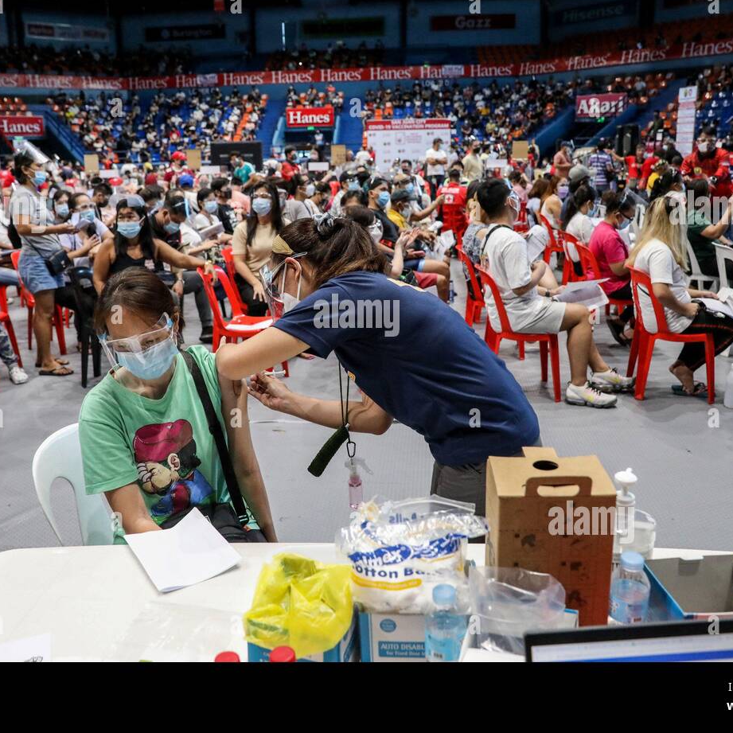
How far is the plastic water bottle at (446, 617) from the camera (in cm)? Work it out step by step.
Edge pixels: (448, 583), (445, 661)
Actual size ≈ 12.7 cm
Apparent size = √((448 - 445)² + (661 - 583)²) = 78 px
Focal length ≈ 670 px
Depth = focal length × actual size / apparent size = 670 × 12.7 / 78 = 109.1 cm
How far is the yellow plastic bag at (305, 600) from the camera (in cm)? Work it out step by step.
Edge pixels: (243, 615), (354, 615)
Actual size ≈ 17.2 cm
Apparent size = 354 - 243 = 111 px
Depth = focal length × actual size / apparent size = 670 × 17.2 / 111 = 103.8 cm
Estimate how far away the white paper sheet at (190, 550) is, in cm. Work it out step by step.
Edge pixels: (141, 567), (222, 536)
Actual size ≈ 19.2 cm
Apparent size = √((222 - 141)² + (567 - 536)²) = 87 px
Depth = focal length × actual size / apparent size = 670 × 19.2 / 87 = 147.9 cm
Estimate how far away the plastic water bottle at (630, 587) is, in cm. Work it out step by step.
Edge pixels: (631, 550), (627, 624)
Actual size ≈ 13.4 cm
Apparent size = √((631 - 627)² + (624 - 550)²) = 74 px
Depth = focal length × actual size / apparent size = 670 × 13.4 / 74 = 121.3 cm
